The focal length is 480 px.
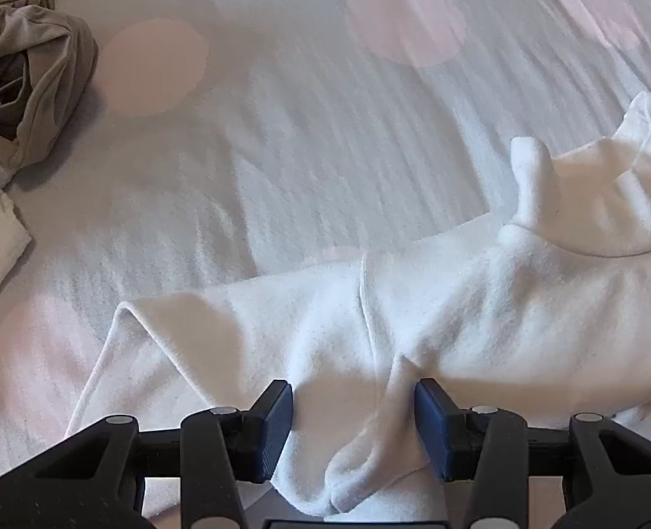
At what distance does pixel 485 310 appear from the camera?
0.502ft

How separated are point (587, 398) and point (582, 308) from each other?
0.033m

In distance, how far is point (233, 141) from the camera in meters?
0.224

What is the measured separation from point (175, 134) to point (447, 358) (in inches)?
6.64

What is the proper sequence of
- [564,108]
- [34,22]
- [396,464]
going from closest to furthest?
[396,464] → [34,22] → [564,108]

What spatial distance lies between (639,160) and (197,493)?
205mm

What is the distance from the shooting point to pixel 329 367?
158 mm

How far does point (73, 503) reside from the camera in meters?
0.062

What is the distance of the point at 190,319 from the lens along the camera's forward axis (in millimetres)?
174

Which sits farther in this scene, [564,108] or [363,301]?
[564,108]

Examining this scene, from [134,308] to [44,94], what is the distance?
12.2cm

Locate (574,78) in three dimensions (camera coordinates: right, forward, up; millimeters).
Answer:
(142, 233, 110)

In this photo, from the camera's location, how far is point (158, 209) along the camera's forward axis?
214 millimetres

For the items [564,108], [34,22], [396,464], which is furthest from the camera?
[564,108]

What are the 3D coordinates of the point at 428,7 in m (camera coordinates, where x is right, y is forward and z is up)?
(0.059, 0.247, 0.152)

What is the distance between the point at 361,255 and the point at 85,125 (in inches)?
6.59

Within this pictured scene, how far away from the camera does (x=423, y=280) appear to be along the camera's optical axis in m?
0.161

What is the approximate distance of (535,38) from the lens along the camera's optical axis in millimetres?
241

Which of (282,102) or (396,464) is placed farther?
(282,102)

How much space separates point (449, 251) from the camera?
6.46 inches

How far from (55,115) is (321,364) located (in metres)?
0.188

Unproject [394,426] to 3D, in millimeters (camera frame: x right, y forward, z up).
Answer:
(22, 144, -51)

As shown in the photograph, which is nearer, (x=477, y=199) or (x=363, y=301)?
(x=363, y=301)
